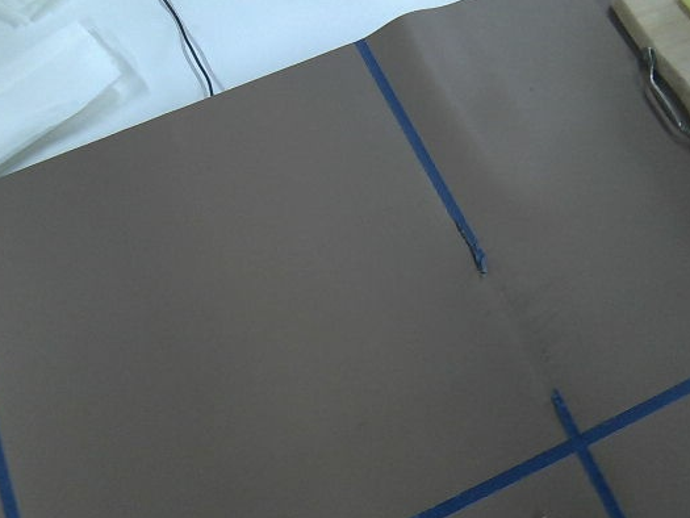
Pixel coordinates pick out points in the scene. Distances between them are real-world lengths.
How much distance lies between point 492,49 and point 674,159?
190 mm

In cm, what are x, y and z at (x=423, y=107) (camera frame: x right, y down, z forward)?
(7.1, -13.7, 55.5)

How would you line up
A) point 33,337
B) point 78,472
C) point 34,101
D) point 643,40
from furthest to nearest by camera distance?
point 34,101
point 643,40
point 33,337
point 78,472

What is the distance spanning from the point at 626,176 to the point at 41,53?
629mm

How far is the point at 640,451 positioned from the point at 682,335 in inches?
3.94

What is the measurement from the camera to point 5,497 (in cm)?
44.3

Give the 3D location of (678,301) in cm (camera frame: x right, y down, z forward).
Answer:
(27.0, 3.5, 49.6)

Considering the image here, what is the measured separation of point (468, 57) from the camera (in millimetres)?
573

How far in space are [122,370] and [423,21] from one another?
40.9 centimetres

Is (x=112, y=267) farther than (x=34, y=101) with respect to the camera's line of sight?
No

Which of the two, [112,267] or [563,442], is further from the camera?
[112,267]

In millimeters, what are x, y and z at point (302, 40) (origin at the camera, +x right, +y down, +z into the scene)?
(-48, -251, 706)

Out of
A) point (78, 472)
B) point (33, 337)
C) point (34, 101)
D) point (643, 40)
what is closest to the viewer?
point (78, 472)

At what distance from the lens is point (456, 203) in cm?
52.4

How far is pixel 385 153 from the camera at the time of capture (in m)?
0.539

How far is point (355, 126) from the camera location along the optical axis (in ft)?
1.798

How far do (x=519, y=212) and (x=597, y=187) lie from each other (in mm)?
73

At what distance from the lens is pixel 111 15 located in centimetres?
71.6

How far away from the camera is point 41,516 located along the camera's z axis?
1.441ft

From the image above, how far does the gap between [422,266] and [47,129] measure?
0.432m

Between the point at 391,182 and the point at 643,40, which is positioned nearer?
the point at 391,182

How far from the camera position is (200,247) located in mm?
509

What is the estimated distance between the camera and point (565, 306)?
0.494 m
